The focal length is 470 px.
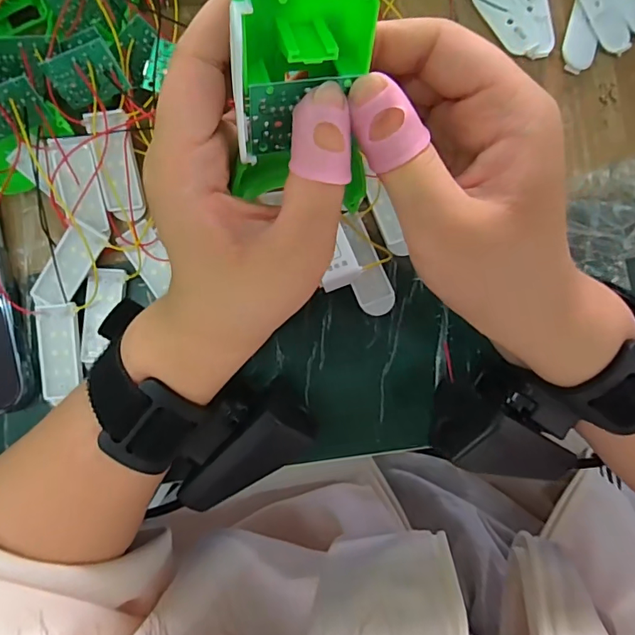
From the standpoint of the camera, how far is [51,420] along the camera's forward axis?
8.21 inches

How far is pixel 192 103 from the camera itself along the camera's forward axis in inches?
4.99

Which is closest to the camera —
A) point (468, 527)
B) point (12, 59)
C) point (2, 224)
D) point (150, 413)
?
point (150, 413)

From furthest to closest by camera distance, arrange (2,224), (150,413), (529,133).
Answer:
(2,224) → (150,413) → (529,133)

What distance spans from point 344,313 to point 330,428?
0.06 m

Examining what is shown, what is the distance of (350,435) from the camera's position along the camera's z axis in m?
0.27

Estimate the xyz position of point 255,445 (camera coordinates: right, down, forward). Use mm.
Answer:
(-28, 55, 215)

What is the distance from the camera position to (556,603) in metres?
0.23

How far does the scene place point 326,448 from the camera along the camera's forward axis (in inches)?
10.35

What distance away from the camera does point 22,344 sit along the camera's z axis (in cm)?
24.8

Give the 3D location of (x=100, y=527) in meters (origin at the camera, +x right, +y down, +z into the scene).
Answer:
(-0.097, 0.091, 0.215)

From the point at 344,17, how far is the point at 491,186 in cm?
6.9

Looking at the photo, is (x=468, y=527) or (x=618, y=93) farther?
(x=468, y=527)

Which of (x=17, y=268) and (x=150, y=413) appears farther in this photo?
(x=17, y=268)

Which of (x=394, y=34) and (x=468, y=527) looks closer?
(x=394, y=34)

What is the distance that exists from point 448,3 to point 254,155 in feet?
0.62

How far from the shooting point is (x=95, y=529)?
0.21 metres

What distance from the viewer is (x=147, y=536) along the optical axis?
0.859 feet

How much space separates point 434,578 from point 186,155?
207 millimetres

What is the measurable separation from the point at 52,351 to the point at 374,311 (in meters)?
0.18

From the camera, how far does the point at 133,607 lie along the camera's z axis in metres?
0.23

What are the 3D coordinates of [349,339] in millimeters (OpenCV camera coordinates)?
(17, 10, 264)

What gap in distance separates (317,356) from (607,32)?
0.24 metres
